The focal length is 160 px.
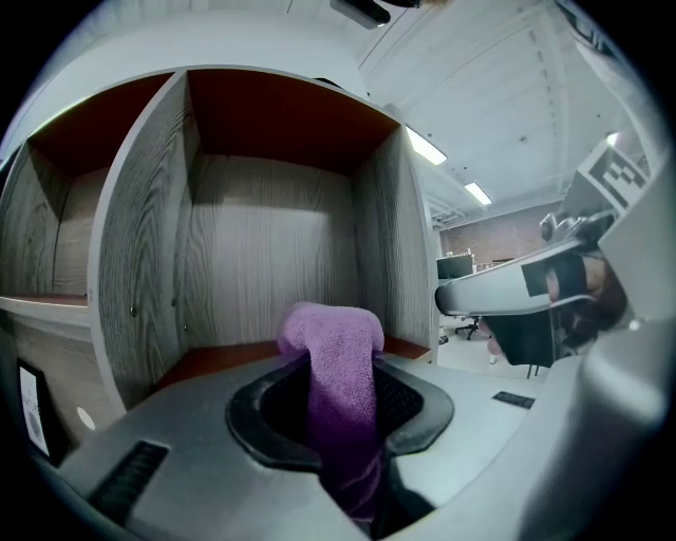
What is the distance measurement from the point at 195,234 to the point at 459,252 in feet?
18.73

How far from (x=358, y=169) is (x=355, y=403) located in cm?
30.3

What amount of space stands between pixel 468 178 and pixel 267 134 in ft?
12.49

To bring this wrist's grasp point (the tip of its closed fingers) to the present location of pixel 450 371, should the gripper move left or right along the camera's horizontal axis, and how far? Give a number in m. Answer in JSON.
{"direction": "right", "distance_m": 0.043}

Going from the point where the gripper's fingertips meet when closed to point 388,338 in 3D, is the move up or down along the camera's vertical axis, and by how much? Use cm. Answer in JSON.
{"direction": "down", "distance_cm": 3.1}

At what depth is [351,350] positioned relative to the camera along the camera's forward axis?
0.259ft

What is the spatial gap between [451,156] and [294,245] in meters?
3.09

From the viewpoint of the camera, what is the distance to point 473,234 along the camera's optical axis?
3.79 metres

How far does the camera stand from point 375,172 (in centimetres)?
20.9

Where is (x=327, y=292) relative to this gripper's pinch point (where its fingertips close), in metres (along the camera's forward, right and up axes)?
(0.126, -0.022, 0.021)

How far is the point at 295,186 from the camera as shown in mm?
226

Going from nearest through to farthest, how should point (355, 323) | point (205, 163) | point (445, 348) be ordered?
point (355, 323), point (205, 163), point (445, 348)

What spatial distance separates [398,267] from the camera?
7.15 inches

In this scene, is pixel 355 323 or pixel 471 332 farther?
pixel 471 332

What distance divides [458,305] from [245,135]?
29.5cm

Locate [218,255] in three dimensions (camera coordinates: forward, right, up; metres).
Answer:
(0.173, -0.150, 0.019)

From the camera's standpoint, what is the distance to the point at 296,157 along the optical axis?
0.21 meters

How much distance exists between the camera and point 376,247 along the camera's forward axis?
8.51 inches

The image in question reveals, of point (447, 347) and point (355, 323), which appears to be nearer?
point (355, 323)

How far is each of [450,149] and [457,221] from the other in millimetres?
3036

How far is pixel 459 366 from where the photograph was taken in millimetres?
1523

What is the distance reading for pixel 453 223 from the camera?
13.699 feet

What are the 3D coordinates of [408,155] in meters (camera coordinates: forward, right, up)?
(0.154, 0.083, 0.134)

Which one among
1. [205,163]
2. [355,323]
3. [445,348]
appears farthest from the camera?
[445,348]

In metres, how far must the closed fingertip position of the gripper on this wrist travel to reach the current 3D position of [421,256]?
0.11

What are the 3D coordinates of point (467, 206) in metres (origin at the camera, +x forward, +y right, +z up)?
(3.352, 3.423, 1.685)
